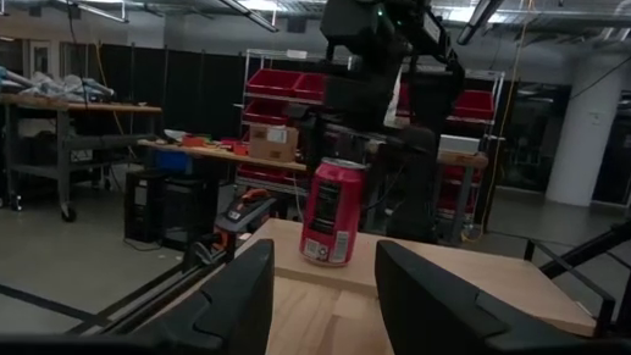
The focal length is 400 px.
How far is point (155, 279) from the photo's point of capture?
243.5 centimetres

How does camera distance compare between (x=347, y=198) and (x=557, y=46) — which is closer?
(x=347, y=198)

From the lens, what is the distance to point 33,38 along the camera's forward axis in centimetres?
485.3

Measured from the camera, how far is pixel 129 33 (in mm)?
5059

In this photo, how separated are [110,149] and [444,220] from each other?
10.290 feet

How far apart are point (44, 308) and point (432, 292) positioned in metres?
2.464

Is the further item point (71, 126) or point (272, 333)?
point (71, 126)

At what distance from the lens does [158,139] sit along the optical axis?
131.53 inches

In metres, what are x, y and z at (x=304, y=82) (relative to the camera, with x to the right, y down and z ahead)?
(-0.110, -0.894, 3.759)

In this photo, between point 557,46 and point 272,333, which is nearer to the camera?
point 272,333

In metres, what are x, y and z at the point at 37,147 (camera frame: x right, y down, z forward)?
(-2.474, -0.274, 3.357)

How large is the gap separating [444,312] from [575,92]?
580.2cm

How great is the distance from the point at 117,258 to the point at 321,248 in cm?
263.4

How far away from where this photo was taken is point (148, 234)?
299.3cm

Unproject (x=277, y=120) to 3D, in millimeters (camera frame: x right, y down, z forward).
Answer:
(-346, -515, 3576)

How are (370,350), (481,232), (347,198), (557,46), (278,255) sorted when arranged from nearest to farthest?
(347,198)
(278,255)
(370,350)
(481,232)
(557,46)

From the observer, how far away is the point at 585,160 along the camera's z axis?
16.068 ft

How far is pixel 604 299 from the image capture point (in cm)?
40.6

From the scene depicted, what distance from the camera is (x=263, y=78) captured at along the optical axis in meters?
4.214

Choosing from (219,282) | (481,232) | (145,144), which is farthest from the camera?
(481,232)

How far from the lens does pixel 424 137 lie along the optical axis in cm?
42.9

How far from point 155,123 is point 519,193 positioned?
14.779ft

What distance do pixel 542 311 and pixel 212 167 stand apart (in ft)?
9.996
